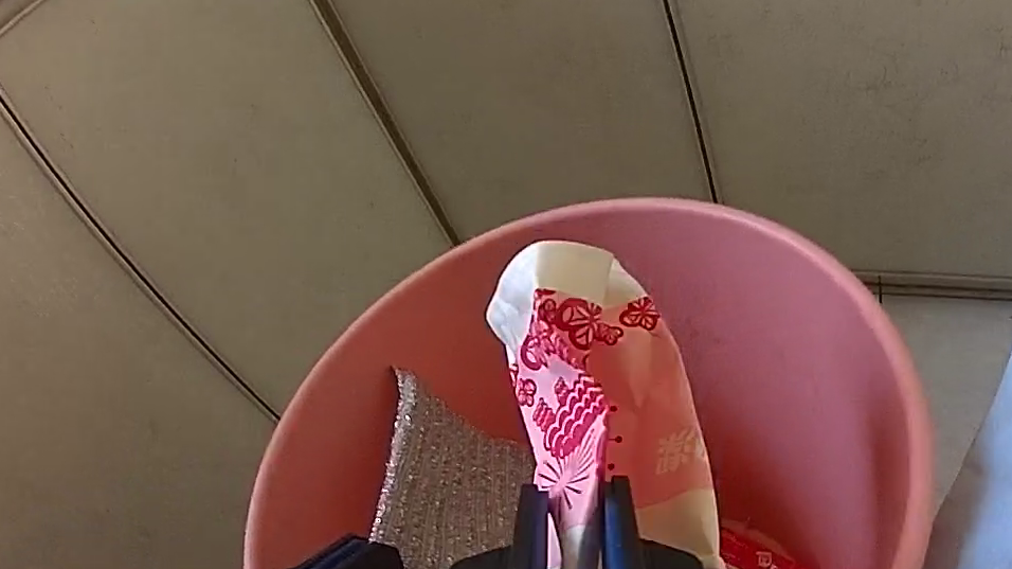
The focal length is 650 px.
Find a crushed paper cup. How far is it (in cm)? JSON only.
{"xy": [595, 357], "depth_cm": 13.1}
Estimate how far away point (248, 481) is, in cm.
60.7
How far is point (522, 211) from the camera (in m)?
0.828
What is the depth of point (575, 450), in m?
0.124
